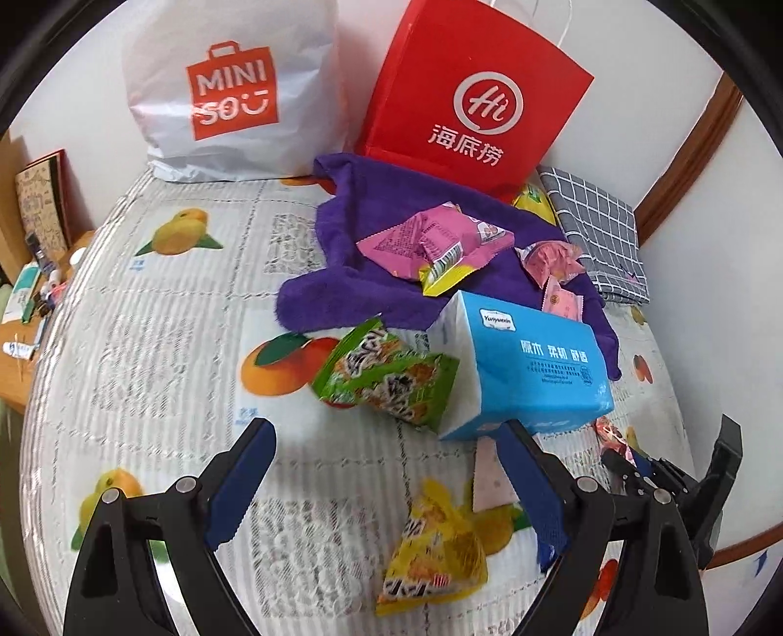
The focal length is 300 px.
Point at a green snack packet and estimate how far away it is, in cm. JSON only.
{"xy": [371, 367], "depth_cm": 16.5}
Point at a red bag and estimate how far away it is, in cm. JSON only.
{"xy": [474, 96], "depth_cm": 23.8}
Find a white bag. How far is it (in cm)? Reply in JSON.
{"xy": [221, 118], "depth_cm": 19.7}
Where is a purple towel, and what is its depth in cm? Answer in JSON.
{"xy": [379, 195], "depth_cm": 32.1}
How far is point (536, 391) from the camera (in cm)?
17.3
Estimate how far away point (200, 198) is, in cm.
24.5
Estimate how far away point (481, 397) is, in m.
0.161
